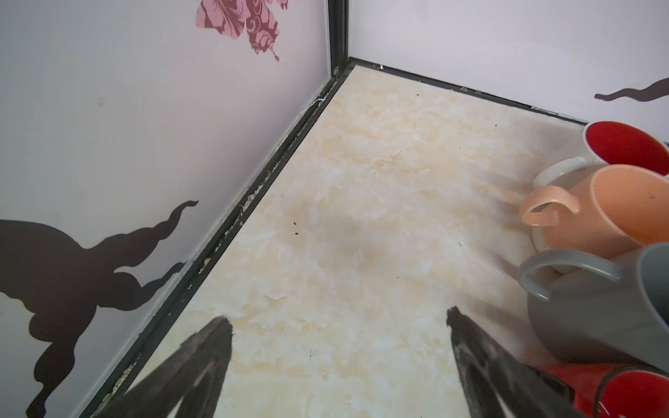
the handle @ (561, 256) forward offset from fingertips along the gripper's pointing direction (centimetres): 8.3
TCP lateral offset to the handle @ (561, 256) (centimetres): right: 17.9
the mug @ (609, 142) offset from the fingertips along pointing direction (centimetres): 21.0
lateral move to align with the mug @ (609, 142) (centimetres): right: 32.7
